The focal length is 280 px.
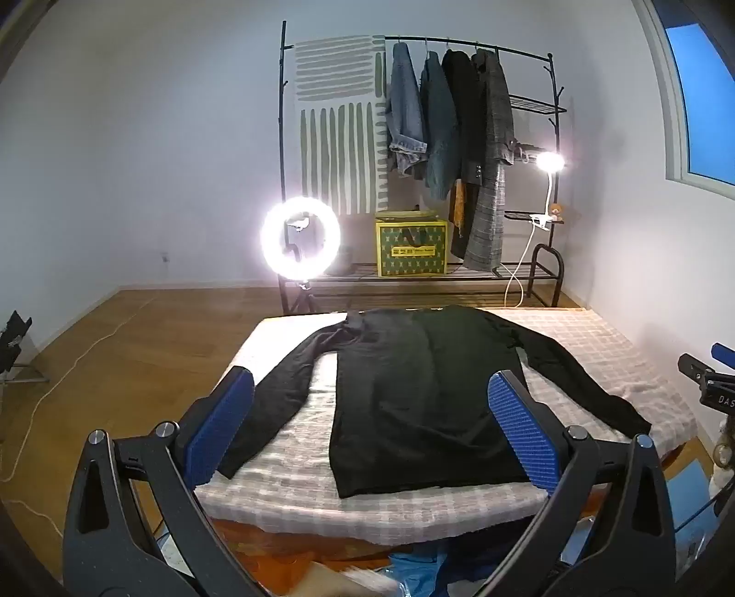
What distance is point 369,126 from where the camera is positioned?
3.497 ft

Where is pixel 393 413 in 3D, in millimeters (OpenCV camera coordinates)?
(47, 204, 455)

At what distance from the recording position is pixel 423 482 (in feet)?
1.072

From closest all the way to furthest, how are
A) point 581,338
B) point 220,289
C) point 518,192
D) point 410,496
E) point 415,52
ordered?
1. point 410,496
2. point 581,338
3. point 415,52
4. point 518,192
5. point 220,289

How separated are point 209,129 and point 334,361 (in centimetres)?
167.3

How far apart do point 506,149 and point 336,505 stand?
1.187m

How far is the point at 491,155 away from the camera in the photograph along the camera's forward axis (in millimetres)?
930

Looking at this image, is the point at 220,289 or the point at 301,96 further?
the point at 220,289

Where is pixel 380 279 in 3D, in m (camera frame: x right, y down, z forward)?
(0.065, -0.068, 1.308)

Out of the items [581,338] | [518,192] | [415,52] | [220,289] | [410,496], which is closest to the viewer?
[410,496]

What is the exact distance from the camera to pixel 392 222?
1.224 metres

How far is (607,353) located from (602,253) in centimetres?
98.1

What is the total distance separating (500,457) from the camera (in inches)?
13.72

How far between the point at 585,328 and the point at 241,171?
6.160 ft

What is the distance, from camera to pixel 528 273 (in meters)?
1.474

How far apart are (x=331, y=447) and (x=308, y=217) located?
67.9cm

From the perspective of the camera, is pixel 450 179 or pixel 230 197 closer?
pixel 450 179

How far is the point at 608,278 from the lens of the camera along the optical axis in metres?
1.139

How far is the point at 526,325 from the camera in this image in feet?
2.385

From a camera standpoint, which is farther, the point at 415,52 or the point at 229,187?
the point at 229,187

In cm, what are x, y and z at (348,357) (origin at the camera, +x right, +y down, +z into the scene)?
(-4.0, 14.0, 61.7)

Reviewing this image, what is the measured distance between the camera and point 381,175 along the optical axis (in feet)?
3.865

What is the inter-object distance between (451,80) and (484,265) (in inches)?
31.84
